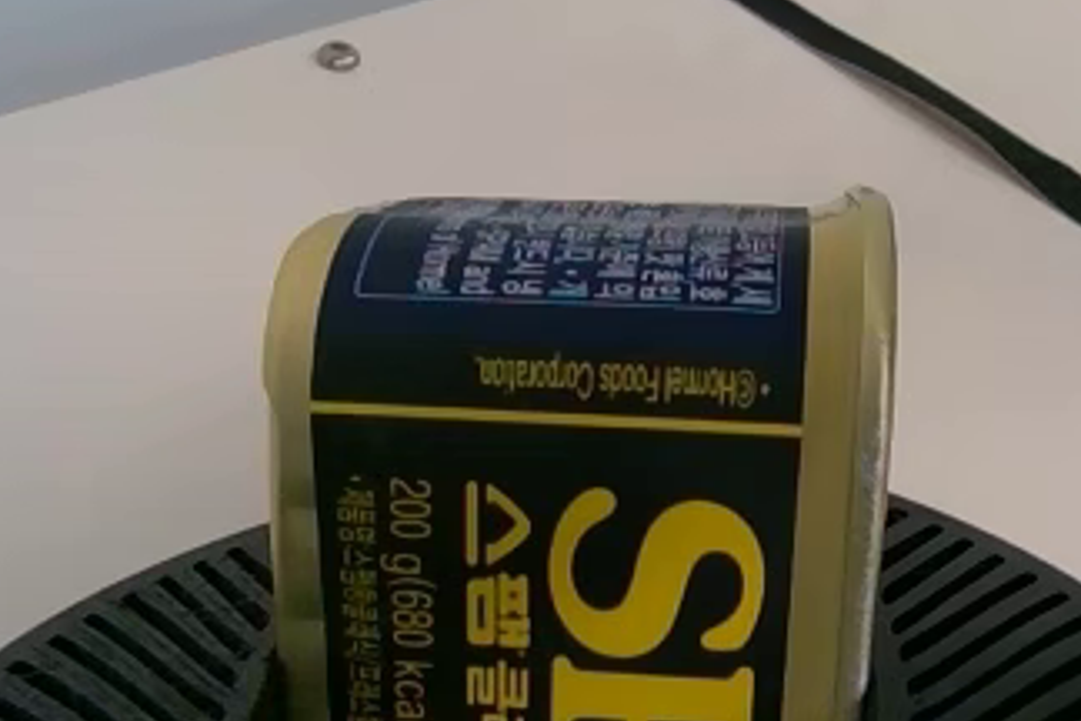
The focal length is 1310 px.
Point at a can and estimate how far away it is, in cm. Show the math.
Pixel: (582, 435)
Edges: (291, 697), (859, 697)
Apparent size = 859 - 291 = 568 px
True size ≈ 4.5 cm
Depth = focal length · true size / apparent size = 1310 · 4.5 / 568 = 10.4 cm
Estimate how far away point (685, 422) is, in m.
0.096
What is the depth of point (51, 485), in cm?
29.3
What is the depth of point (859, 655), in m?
0.100
